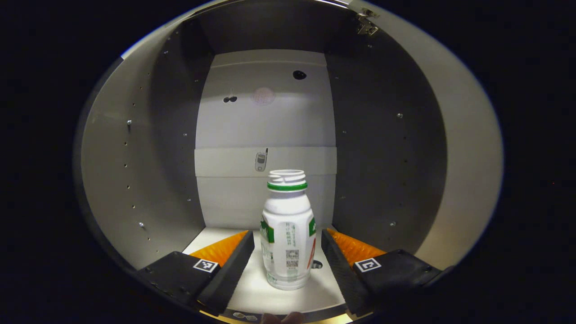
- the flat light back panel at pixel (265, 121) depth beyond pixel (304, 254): 204 mm
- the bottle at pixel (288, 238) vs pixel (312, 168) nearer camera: The bottle at pixel (288, 238)
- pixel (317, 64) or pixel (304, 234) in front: Pixel (304, 234)
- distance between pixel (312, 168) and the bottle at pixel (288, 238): 238 mm
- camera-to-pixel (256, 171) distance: 333 mm
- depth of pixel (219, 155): 320 mm
